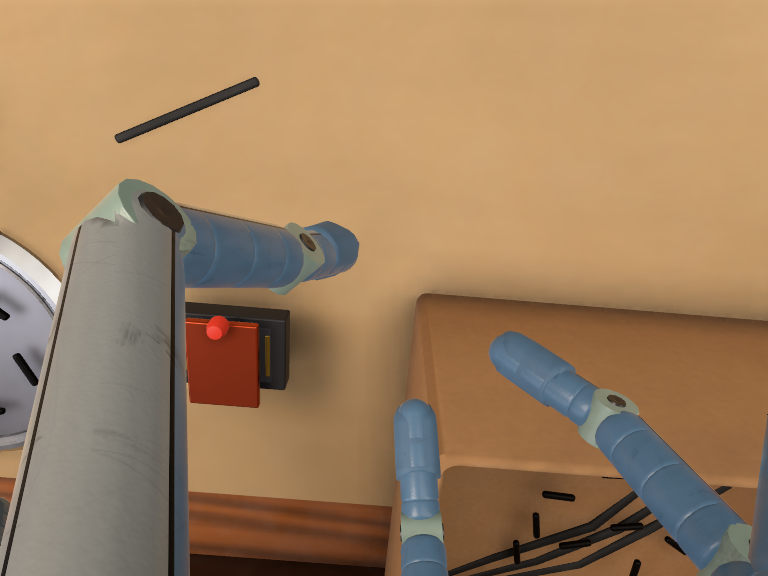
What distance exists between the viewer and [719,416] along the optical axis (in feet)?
1.103

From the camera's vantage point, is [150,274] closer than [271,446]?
Yes

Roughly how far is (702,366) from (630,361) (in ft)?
0.179

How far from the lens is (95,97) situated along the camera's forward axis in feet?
1.374

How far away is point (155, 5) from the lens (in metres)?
0.392

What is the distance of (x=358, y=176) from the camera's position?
0.440 metres

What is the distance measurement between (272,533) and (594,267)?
0.457 metres

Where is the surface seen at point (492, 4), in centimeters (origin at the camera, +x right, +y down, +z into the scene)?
(8.0, -20.8, 38.8)

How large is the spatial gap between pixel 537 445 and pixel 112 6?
425 millimetres

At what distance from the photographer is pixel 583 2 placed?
0.387 m

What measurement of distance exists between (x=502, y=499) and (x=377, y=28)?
47.5 centimetres

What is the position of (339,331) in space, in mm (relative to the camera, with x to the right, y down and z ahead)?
(-42, 41, 497)

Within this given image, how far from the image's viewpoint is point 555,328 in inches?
17.07

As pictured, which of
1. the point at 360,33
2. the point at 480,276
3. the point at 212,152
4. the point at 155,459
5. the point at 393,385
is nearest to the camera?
the point at 155,459

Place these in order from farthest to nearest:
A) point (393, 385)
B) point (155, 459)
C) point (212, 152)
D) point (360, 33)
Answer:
1. point (393, 385)
2. point (212, 152)
3. point (360, 33)
4. point (155, 459)

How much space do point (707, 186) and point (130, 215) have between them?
1.573ft

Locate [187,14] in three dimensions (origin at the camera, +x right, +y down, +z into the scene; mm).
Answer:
(-146, -204, 394)

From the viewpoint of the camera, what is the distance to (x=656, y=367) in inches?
15.26

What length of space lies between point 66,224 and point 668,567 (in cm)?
72.3

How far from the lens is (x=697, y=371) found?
38.7 cm

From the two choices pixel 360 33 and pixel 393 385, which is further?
pixel 393 385

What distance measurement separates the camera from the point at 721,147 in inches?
16.74

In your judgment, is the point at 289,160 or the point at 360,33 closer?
the point at 360,33
